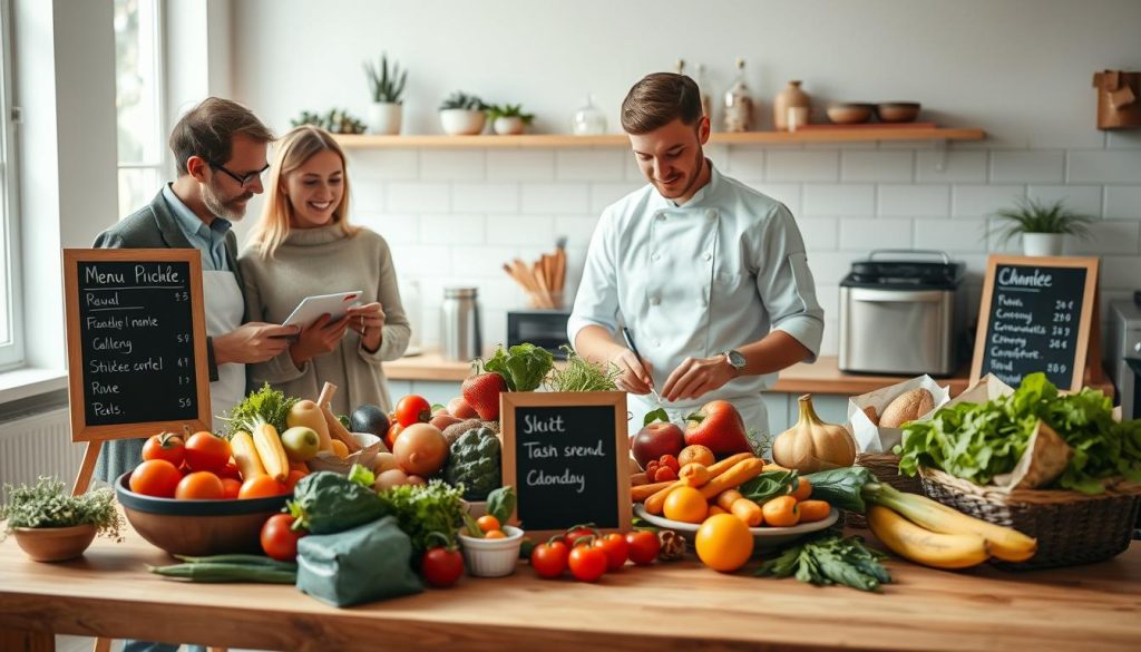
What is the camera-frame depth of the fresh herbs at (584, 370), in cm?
219.5
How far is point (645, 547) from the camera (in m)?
1.860
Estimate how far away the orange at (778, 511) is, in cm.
186.0
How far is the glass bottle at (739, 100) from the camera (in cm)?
463.7
